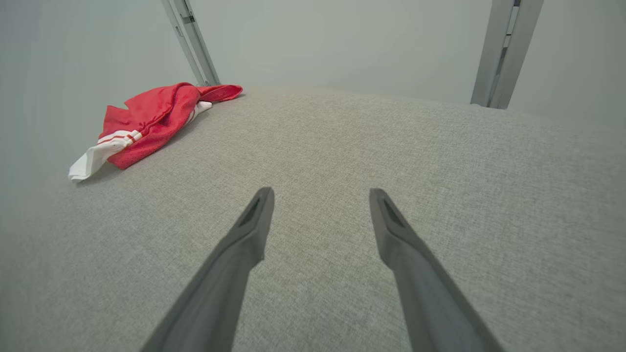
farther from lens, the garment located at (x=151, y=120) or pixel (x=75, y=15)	pixel (x=75, y=15)
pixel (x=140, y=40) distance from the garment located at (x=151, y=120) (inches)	28
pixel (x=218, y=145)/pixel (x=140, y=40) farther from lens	pixel (x=140, y=40)
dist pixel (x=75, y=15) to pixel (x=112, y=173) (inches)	28
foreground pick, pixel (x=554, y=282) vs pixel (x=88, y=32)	pixel (x=554, y=282)
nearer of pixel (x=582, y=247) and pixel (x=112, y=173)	pixel (x=582, y=247)
